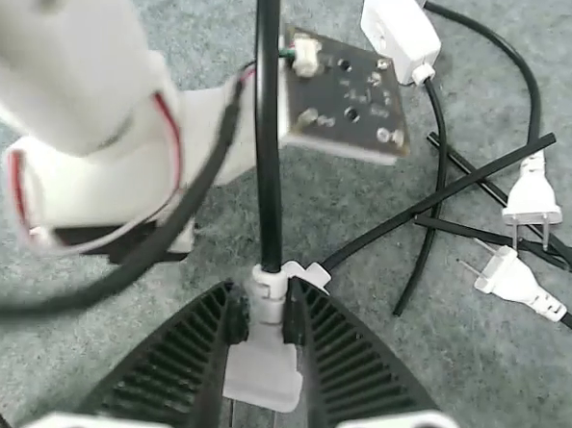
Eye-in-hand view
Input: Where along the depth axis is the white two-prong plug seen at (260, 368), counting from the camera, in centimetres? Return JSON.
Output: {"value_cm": 13.3}
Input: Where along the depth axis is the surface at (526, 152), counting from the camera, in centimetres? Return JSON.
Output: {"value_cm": 22.5}
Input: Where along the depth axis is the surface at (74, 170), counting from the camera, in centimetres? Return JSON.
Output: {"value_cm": 13.5}
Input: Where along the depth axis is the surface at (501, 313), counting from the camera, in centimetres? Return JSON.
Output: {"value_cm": 21.5}
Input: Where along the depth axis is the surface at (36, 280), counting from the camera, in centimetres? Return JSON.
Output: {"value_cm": 23.9}
